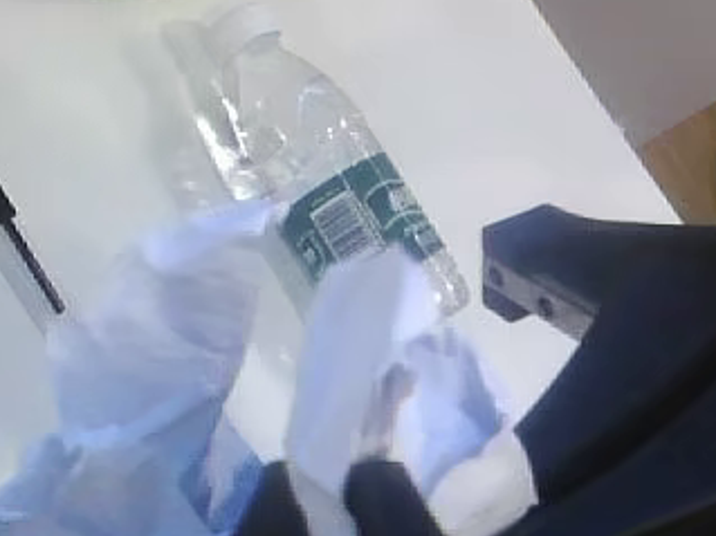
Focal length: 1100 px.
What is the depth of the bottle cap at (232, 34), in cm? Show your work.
Actual span ≈ 3.4 cm
Edges: (210, 46), (272, 14)
Span in pixels = √((272 - 210)² + (46 - 14)²) = 70 px
Distance = focal length · actual span / span in pixels = 1100 · 3.4 / 70 = 53.4 cm
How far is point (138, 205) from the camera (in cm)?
48.1
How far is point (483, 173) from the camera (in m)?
0.638
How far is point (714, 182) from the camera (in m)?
2.219
